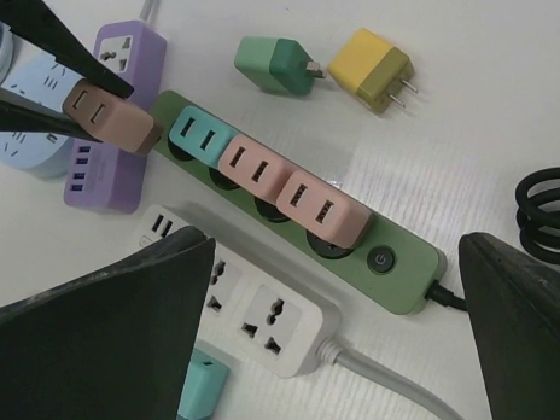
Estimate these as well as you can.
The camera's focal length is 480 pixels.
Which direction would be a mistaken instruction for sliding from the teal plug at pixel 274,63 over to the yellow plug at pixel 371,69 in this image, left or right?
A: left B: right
A
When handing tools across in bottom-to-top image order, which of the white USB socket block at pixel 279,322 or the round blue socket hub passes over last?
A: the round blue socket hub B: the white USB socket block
A
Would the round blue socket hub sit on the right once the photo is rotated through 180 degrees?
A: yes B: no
A
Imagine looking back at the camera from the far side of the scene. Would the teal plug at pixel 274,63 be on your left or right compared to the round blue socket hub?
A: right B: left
B
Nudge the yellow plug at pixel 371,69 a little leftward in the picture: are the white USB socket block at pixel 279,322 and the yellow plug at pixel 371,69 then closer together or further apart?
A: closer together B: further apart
A
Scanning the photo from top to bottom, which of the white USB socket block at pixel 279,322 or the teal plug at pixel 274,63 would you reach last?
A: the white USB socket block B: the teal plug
A
